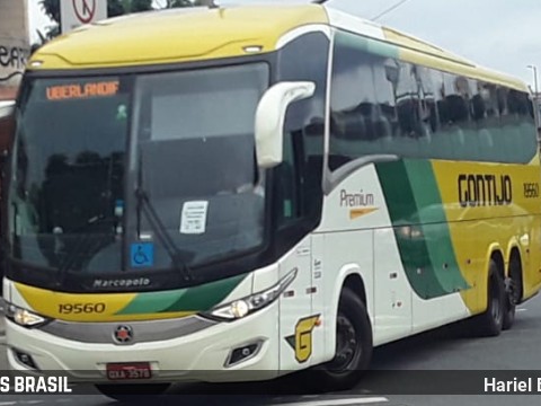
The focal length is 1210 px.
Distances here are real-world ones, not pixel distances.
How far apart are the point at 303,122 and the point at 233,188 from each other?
1.07 metres

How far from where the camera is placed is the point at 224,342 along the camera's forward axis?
9.34 m

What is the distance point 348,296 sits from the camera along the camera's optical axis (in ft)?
37.0

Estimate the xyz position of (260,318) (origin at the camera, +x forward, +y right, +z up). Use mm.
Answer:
(9461, -75, -906)

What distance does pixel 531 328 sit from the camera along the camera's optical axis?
17638 mm

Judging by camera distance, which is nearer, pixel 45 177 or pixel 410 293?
pixel 45 177

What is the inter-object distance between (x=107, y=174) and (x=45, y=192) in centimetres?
60

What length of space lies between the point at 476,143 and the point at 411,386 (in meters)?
5.06

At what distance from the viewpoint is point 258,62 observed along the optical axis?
9.94 meters

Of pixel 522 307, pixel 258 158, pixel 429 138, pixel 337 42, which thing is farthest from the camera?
pixel 522 307

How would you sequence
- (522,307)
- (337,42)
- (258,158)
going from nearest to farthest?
(258,158) → (337,42) → (522,307)

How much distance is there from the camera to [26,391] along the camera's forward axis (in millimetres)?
12403

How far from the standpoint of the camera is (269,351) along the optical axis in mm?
9539

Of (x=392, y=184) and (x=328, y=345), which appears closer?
(x=328, y=345)

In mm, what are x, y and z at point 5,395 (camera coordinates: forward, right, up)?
(13010, -2867, -2076)

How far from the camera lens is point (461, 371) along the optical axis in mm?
12922

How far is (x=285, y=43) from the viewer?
10189 mm

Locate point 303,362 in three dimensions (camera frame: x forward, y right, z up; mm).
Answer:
(10088, 278, -1333)

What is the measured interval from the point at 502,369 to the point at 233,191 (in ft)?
15.5

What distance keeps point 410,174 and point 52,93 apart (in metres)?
4.59

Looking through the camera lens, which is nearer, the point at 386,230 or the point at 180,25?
the point at 180,25

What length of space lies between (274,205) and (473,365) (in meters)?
4.67

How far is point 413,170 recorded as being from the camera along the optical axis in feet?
43.7
